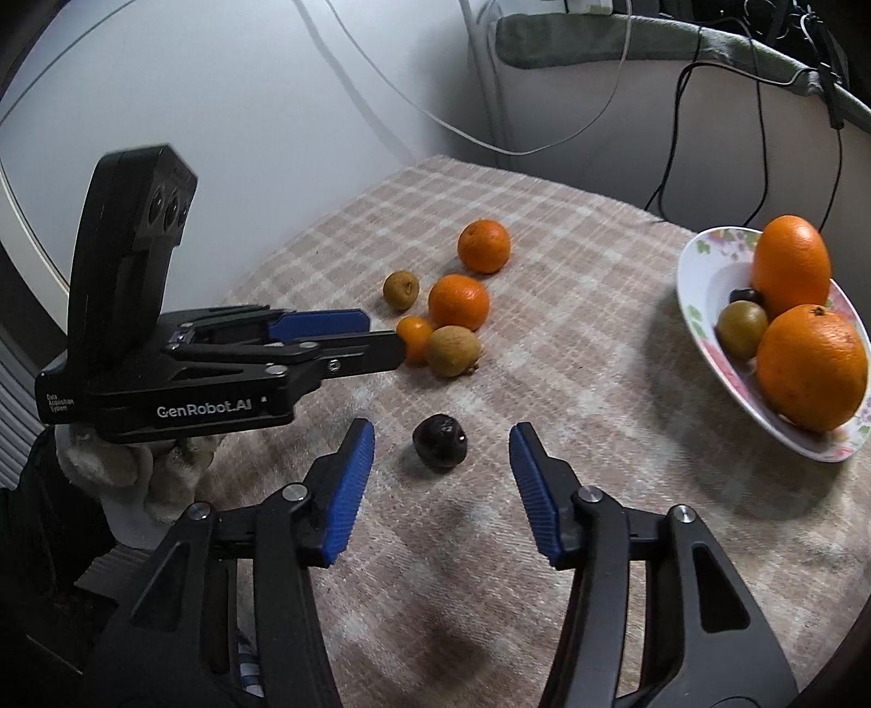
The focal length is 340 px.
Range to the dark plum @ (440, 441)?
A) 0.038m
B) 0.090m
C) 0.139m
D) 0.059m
C
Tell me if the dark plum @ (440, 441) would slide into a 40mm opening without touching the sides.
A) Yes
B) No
A
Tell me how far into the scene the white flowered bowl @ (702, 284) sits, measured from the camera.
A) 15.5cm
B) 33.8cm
A
